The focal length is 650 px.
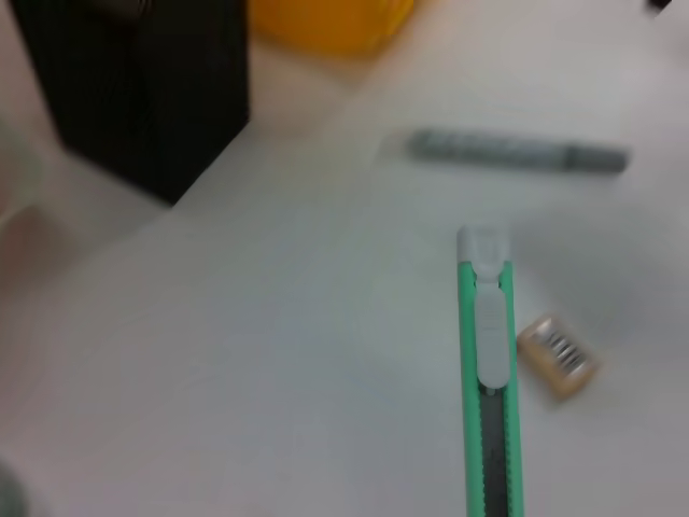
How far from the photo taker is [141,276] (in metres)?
0.31

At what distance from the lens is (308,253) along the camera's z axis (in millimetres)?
323

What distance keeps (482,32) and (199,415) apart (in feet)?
0.96

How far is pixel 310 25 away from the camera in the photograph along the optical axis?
0.38 m

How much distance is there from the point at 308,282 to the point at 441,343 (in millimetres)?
69

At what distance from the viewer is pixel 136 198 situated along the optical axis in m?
0.33

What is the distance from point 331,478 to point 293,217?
5.15 inches

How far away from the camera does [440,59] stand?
1.315ft

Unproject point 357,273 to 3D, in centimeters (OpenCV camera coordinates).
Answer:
(1.0, 0.6, 31.9)

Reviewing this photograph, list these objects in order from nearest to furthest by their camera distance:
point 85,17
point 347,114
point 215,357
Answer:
point 85,17
point 215,357
point 347,114

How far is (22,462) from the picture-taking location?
26.3 cm

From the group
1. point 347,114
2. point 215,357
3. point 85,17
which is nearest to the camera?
point 85,17

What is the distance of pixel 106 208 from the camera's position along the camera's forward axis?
32.8cm

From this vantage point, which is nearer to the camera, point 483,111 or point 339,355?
point 339,355

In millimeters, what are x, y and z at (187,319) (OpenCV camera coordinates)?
(-68, 26, 300)

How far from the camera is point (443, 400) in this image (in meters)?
0.29

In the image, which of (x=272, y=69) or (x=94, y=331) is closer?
(x=94, y=331)

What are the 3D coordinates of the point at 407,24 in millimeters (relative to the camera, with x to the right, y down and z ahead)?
(44, -149, 415)

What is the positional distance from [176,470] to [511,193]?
216 mm

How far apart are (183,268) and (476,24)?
247 mm

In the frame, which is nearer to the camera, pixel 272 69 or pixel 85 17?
pixel 85 17

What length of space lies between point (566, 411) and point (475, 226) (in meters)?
0.10

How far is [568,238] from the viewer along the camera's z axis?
339mm
